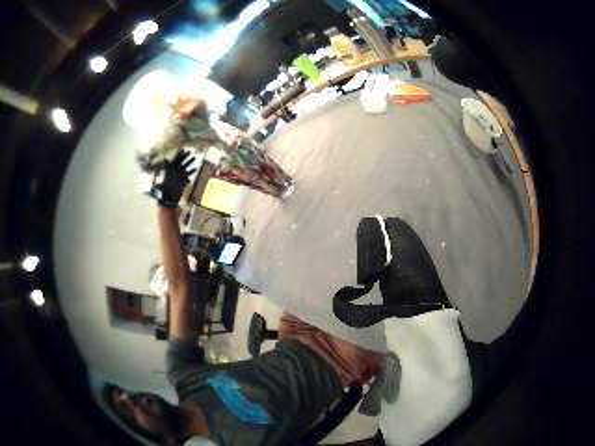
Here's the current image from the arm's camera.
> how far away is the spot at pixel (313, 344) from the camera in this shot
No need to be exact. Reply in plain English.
The distance from the camera to the spot at pixel (313, 344) is 42 centimetres.
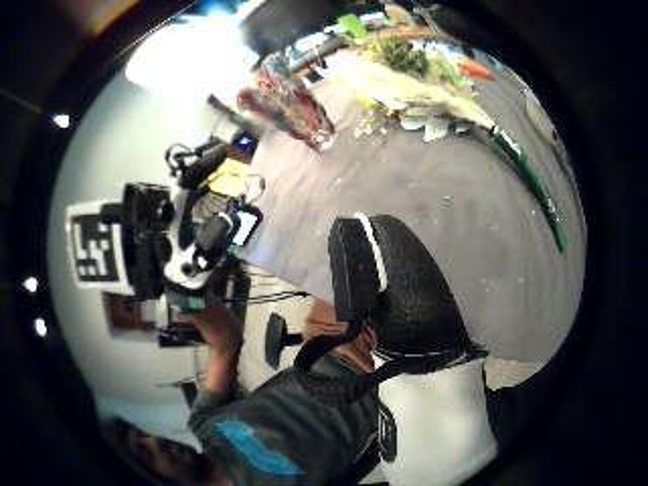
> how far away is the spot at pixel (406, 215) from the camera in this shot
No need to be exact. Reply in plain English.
The distance from the camera to the spot at pixel (406, 215) is 22 centimetres.
